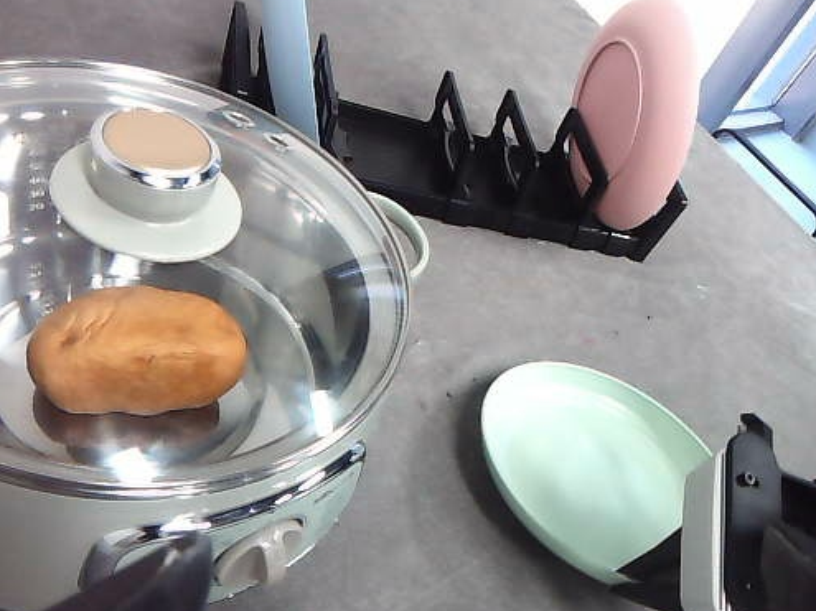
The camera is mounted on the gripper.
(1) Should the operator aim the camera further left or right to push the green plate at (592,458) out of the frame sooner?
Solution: left
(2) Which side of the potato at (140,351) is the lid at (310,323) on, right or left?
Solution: right
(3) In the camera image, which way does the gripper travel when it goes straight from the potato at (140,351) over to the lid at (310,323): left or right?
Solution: right
